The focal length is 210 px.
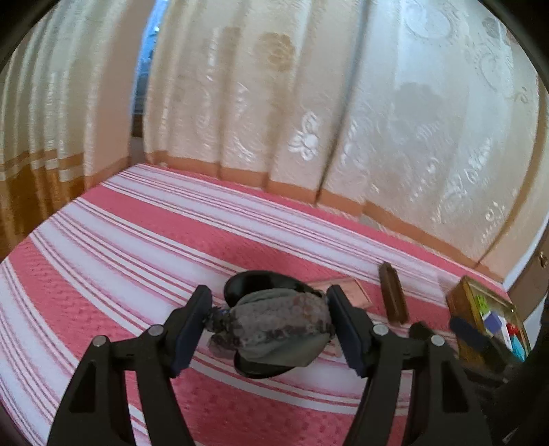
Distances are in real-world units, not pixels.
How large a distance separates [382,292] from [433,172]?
0.815 ft

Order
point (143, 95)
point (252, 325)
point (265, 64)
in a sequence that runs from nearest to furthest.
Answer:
point (252, 325) → point (265, 64) → point (143, 95)

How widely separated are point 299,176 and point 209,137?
0.18 m

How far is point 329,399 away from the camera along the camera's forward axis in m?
0.12

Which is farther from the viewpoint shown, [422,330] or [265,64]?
[265,64]

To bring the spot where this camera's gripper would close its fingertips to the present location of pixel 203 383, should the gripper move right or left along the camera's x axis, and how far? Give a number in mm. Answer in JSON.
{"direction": "left", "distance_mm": 47}

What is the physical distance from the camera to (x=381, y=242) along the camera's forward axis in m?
0.34

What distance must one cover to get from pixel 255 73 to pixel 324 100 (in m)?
0.12

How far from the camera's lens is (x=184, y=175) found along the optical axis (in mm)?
378

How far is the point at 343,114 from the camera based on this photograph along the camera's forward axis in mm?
273

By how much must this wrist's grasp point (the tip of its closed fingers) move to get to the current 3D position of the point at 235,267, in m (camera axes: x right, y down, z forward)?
(-0.035, 0.001, 0.092)

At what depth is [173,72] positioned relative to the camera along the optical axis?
0.27 metres

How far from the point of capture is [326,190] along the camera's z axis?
363 mm

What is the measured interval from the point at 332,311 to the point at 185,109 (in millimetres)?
393

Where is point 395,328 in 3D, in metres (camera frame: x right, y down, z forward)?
(0.147, 0.110, 0.193)

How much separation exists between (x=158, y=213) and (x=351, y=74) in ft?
1.16

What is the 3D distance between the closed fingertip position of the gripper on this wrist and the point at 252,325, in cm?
5.6

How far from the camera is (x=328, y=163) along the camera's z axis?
0.34 metres

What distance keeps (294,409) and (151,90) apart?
52.3 centimetres

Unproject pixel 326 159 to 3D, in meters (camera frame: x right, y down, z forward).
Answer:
(0.098, -0.126, 0.329)

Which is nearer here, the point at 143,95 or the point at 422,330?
the point at 422,330

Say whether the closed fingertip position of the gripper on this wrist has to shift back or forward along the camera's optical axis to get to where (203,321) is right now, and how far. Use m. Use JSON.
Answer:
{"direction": "back", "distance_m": 0.039}

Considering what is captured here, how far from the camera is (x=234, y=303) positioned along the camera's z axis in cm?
9.4

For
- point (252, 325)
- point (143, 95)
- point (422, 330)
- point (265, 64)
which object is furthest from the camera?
point (143, 95)

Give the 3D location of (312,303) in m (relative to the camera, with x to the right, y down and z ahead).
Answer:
(0.019, 0.029, 0.085)

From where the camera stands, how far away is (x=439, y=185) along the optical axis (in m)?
0.30

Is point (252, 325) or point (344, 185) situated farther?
point (344, 185)
